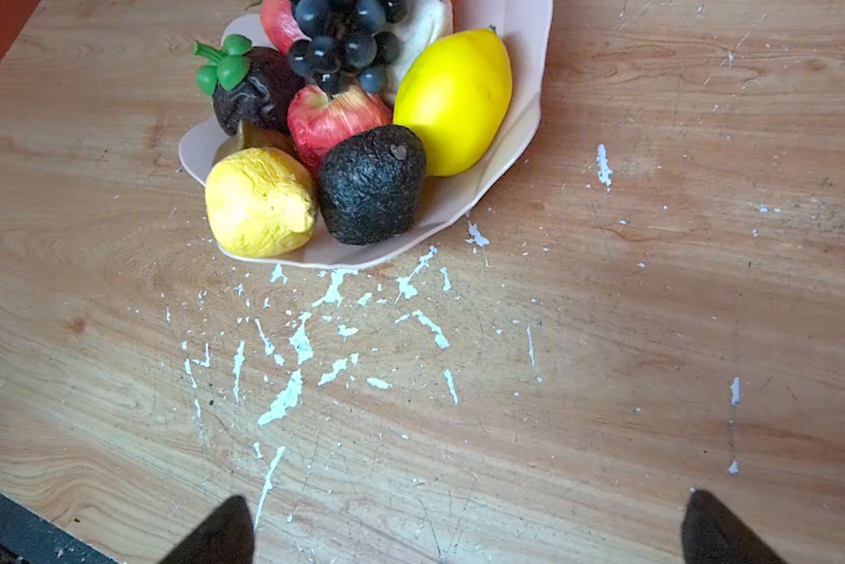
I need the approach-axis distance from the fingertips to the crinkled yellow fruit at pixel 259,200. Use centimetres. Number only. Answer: 15.9
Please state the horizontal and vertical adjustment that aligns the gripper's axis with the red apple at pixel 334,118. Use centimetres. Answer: 7.6 to the left and 2.1 up
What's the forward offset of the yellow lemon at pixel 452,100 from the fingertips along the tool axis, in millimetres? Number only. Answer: 209
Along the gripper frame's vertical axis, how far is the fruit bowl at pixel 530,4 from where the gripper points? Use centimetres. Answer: 7.7 up
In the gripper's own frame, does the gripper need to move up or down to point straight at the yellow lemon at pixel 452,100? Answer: up
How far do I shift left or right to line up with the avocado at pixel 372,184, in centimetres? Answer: 4.6 to the left
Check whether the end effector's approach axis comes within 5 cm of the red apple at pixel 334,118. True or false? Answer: False
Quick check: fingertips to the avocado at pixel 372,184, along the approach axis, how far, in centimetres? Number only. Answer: 16.9
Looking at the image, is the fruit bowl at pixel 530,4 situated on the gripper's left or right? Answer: right
